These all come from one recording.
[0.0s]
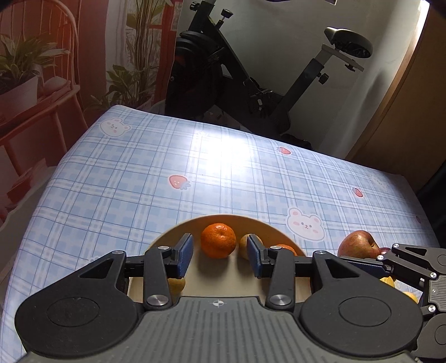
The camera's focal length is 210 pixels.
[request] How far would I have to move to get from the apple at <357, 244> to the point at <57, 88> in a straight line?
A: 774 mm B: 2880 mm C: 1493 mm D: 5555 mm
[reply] A
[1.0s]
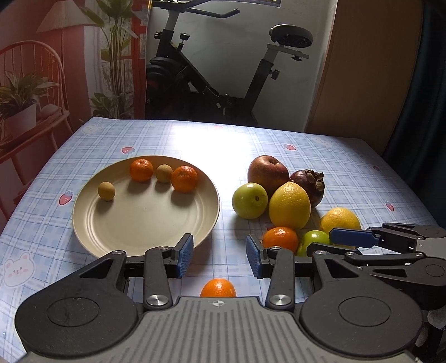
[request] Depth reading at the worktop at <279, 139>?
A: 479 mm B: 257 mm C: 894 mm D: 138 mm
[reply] A
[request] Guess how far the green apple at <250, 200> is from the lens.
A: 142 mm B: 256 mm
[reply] B
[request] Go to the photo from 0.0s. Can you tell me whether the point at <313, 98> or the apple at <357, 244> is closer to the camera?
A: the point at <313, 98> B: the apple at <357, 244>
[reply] B
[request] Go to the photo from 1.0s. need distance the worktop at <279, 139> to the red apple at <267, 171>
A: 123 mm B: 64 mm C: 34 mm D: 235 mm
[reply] D
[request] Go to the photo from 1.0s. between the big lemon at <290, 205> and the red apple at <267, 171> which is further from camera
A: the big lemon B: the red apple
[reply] B
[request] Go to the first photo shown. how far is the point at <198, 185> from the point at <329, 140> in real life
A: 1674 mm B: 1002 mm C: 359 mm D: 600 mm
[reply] B
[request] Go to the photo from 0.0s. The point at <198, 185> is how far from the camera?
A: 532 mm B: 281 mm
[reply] B
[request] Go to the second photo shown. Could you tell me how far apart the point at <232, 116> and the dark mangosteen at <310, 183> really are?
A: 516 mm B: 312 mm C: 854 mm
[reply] C
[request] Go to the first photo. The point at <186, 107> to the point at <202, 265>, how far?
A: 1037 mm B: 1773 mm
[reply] A
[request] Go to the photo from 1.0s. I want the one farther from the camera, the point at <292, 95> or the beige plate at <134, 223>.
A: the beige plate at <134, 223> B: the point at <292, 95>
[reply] B
